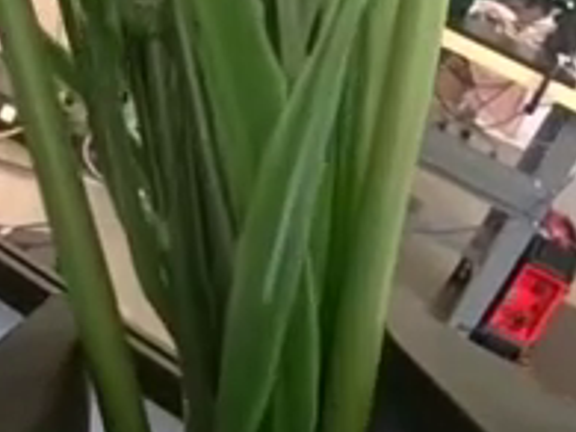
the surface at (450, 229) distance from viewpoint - 3.8 meters.
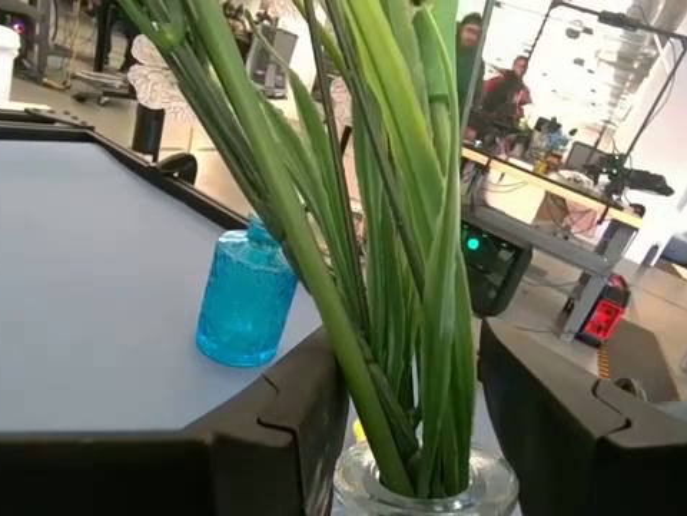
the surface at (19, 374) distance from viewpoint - 0.3 meters.
